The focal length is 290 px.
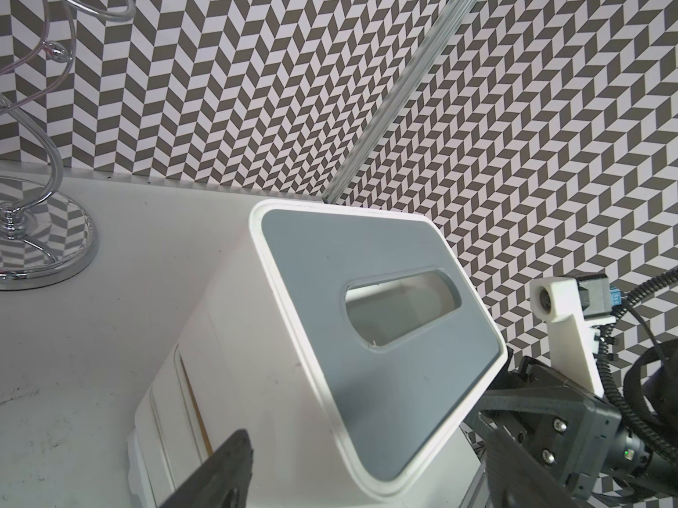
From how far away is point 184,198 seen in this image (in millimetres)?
562

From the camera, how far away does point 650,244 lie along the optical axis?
1.476 feet

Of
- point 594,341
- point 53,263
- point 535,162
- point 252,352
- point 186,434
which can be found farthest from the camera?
point 535,162

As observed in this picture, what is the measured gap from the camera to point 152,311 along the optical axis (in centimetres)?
41.0

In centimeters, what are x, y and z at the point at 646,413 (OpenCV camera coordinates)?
(22.5, 10.9, 20.1)

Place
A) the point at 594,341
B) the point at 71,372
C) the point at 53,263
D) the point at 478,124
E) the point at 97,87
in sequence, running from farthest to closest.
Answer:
the point at 478,124 > the point at 97,87 > the point at 53,263 > the point at 71,372 > the point at 594,341

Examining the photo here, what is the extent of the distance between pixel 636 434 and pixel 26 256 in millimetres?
594

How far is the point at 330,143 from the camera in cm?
72.9

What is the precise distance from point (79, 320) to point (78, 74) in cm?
29.4

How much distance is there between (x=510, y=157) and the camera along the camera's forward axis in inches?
22.71

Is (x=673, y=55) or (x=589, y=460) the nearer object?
(x=589, y=460)

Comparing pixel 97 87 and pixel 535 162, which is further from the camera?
pixel 535 162

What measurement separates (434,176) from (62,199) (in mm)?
658

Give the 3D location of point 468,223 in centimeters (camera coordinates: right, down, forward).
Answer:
(28.8, -6.2, 64.1)

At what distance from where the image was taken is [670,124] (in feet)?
1.401

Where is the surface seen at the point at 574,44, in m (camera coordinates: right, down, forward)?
(0.399, -0.333, 0.497)

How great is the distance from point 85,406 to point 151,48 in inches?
16.59

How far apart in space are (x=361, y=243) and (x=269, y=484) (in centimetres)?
11.4

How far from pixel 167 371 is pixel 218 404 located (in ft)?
0.218

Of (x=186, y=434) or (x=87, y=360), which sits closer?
(x=186, y=434)

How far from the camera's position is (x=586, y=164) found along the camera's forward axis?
19.60 inches

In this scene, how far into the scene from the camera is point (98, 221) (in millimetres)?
441

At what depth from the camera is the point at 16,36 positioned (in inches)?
13.95
